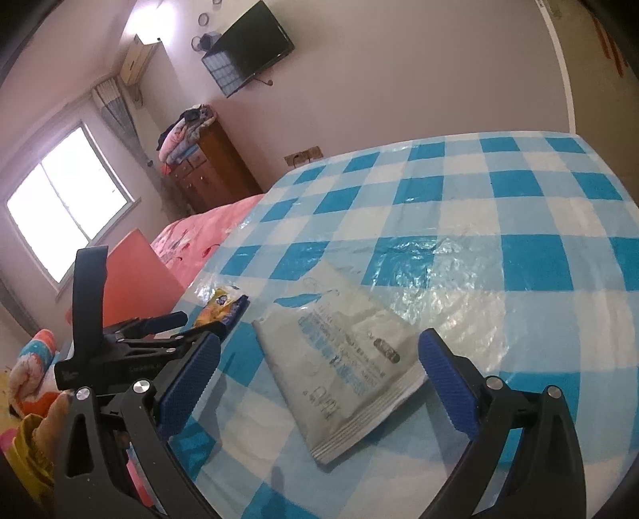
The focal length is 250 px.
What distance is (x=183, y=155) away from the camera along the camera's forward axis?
5.949 feet

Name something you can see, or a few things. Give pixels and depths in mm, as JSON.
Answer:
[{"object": "pouch", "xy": [344, 359], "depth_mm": 137}, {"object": "wrapper", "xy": [222, 310], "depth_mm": 245}]

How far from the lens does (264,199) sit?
465mm

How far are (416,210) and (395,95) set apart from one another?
123.1cm

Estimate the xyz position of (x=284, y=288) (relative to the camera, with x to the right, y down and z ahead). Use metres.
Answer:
(-0.036, 0.023, 0.241)

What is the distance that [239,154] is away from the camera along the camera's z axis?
1972 mm

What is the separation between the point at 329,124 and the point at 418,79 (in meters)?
0.656

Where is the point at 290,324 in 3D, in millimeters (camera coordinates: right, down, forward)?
(-21, 41, 167)

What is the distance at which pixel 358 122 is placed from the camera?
4.273 feet

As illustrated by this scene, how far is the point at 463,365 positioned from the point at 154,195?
123.38 inches

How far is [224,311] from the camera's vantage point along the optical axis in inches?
9.50

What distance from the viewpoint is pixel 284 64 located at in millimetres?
1152

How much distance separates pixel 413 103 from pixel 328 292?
1.332m

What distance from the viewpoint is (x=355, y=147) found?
1.456m

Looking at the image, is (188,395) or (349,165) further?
(349,165)

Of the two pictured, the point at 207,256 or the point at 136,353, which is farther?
the point at 207,256

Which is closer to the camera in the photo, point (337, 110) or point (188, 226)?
point (188, 226)

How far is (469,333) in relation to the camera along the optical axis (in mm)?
127
